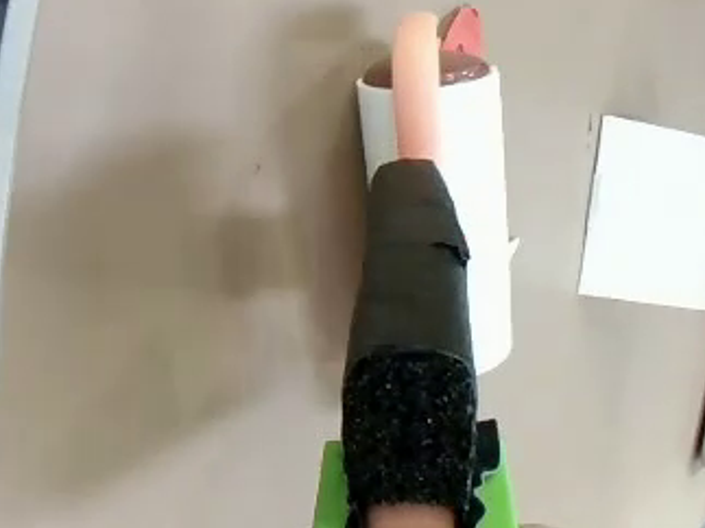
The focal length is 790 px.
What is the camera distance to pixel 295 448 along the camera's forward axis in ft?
0.86

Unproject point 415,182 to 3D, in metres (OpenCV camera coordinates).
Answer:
(0.014, -0.018, 0.171)

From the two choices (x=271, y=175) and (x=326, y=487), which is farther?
(x=271, y=175)

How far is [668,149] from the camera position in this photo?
42.8 centimetres

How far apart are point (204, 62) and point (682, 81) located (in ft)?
1.49

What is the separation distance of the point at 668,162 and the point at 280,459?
0.29m

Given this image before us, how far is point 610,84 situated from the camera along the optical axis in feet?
1.41

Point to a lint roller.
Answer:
[476,197]

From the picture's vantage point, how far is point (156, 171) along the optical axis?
0.20 metres

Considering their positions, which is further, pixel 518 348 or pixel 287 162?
pixel 518 348

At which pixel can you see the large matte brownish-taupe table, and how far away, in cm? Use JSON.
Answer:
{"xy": [199, 22], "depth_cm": 20.2}

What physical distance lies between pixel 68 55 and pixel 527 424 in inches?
12.40

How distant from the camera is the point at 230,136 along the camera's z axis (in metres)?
0.22

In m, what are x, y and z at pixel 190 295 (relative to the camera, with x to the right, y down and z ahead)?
(-0.045, 0.009, 0.217)

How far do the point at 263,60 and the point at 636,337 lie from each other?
16.10 inches

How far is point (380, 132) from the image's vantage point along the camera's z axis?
24.1 cm

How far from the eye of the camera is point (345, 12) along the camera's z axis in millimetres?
246

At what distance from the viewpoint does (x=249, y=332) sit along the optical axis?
238mm
